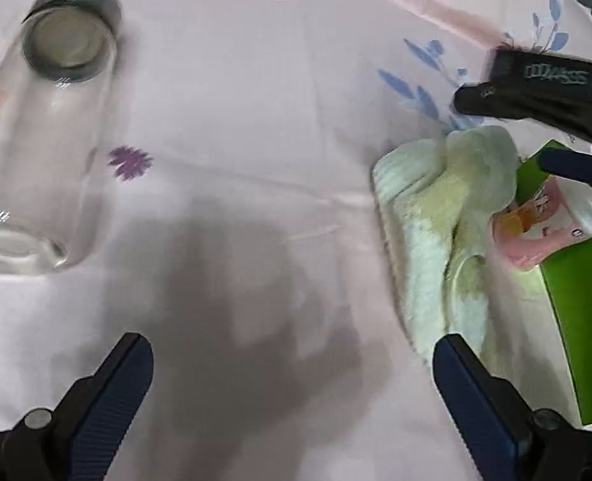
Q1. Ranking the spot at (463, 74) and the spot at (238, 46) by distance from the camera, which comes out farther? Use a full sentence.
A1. Ranking the spot at (463, 74) and the spot at (238, 46) by depth, the farther comes out as the spot at (463, 74).

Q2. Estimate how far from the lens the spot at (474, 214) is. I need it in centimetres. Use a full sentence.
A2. The image puts the spot at (474, 214) at a depth of 23.5 cm.

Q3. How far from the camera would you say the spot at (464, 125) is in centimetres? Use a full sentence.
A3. The spot at (464, 125) is at a depth of 38.9 cm.

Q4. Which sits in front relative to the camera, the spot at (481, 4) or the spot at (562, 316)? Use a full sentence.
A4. Comparing the spot at (481, 4) and the spot at (562, 316), the smaller distance from the camera belongs to the spot at (562, 316).

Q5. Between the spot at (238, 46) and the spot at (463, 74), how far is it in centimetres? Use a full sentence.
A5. The spot at (463, 74) and the spot at (238, 46) sit about 32.1 cm from each other.

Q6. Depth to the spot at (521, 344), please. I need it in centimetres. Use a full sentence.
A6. The camera is separated from the spot at (521, 344) by 27.5 cm.

